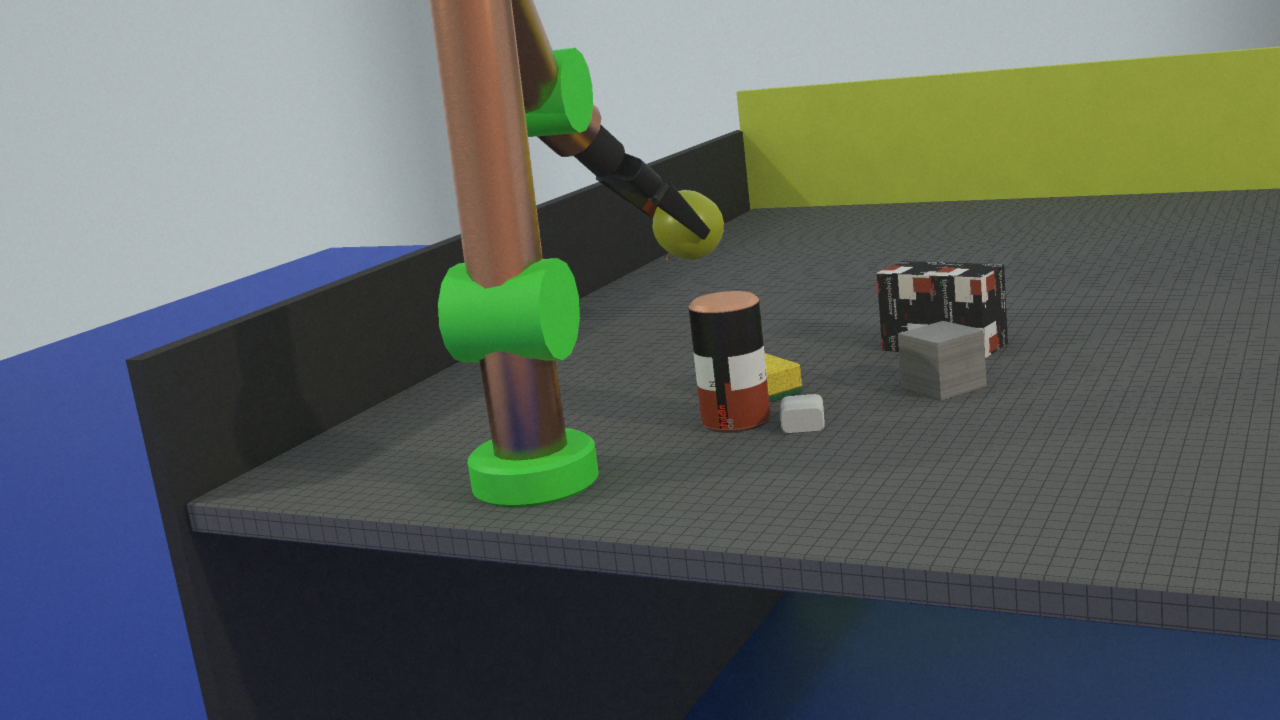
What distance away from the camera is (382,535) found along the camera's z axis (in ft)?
3.796

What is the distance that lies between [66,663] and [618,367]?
5.764ft

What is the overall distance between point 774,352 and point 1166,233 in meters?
0.688

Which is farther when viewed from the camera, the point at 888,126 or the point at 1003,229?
the point at 888,126

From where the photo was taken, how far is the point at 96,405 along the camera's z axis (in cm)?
471.1

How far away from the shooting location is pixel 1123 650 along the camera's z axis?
228.3 centimetres

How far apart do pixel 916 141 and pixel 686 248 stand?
869 mm

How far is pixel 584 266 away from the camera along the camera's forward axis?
192.3 centimetres

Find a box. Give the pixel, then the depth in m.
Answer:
[942, 299], 1.404 m

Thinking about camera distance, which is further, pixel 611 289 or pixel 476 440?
pixel 611 289

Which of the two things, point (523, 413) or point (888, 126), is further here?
point (888, 126)

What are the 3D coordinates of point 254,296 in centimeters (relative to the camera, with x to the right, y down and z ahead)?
(-180.6, -29.7, 633.0)

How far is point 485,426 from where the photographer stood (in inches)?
54.09

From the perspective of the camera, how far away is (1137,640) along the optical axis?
2.309 metres

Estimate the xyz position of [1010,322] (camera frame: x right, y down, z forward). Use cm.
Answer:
(41.5, -4.2, 151.5)

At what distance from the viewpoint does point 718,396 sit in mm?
1253

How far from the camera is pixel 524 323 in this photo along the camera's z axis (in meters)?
1.100

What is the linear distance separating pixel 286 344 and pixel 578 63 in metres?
0.413

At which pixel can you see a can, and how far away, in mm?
(729,361), 1240 mm
